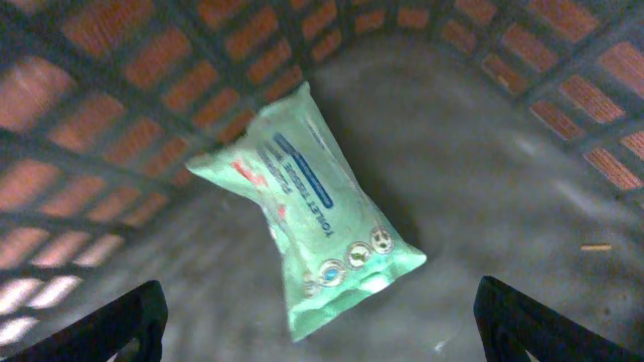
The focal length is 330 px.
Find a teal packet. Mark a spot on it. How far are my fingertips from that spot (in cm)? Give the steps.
Where the fingertips would meet: pixel (320, 296), depth ≈ 9.5 cm
Teal packet: pixel (283, 167), depth ≈ 16.7 cm
Ahead = object depth - fingertip depth = 16.7 - 9.5 = 7.2 cm
Right of the fingertips ≈ -2.0 cm
Down from the fingertips ≈ -4.1 cm
Distance = √(ahead² + right² + down²) = √(7.2² + (-2.0)² + (-4.1)²) = 8.5 cm
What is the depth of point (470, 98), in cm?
19.6
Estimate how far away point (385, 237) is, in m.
0.167
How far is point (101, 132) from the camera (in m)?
0.144
